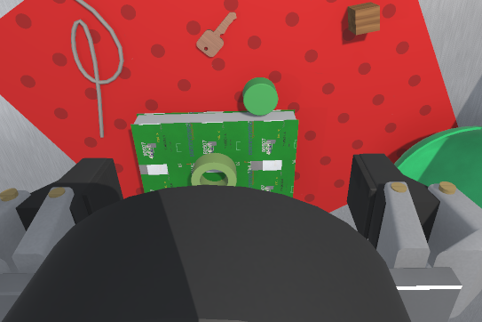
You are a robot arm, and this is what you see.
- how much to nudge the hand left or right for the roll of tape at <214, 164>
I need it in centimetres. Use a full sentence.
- Compared with the fingertips, the roll of tape at <214, 164> sits off to the side by 3.7 cm left.
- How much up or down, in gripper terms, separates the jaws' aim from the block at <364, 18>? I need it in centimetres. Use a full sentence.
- Aligning the fingers with the block at <364, 18>, as seen in the wrist camera, takes a vertical move of 2.6 cm up.
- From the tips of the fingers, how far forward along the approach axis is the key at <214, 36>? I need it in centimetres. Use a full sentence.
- Counting only the direction the gripper points, the key at <214, 36> is ahead of the jaw tips by 23.0 cm.
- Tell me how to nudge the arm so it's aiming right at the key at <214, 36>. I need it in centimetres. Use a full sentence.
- Getting the TCP in line with the key at <214, 36> takes 3.4 cm left and 0.6 cm up.
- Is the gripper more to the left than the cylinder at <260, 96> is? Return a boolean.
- true
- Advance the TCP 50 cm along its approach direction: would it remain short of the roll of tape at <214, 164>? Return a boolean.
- false
